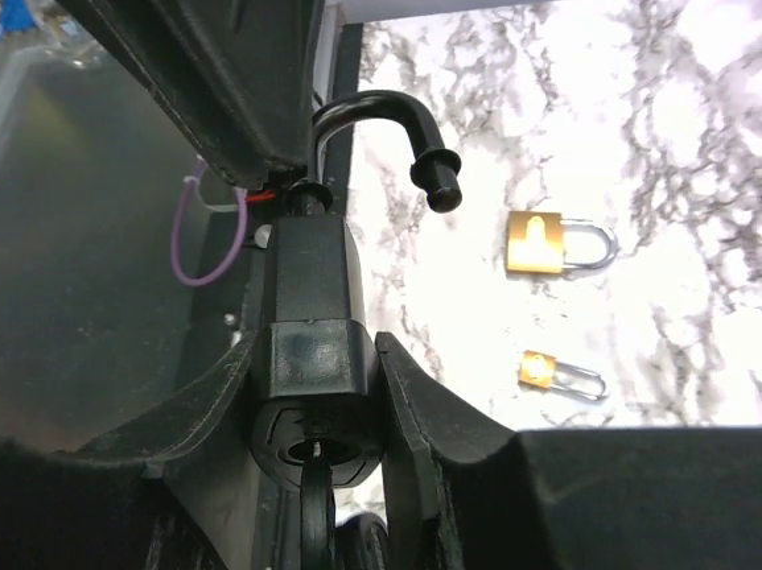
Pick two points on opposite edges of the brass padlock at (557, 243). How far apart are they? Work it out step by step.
True size ≈ 10.3 cm
Endpoints: (508, 240), (617, 247)
Size in pixels = √((617 - 508)² + (247 - 240)²) = 109 px
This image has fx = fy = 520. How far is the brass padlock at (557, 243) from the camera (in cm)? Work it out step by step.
Depth = focal length · true size / size in pixels = 520 · 10.3 / 109 = 49.1 cm
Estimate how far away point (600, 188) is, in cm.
52.7
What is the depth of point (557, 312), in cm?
48.0
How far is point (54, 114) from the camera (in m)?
0.756
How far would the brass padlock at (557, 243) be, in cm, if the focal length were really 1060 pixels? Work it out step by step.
Depth = focal length · true size / size in pixels = 1060 · 10.3 / 109 = 100.2 cm
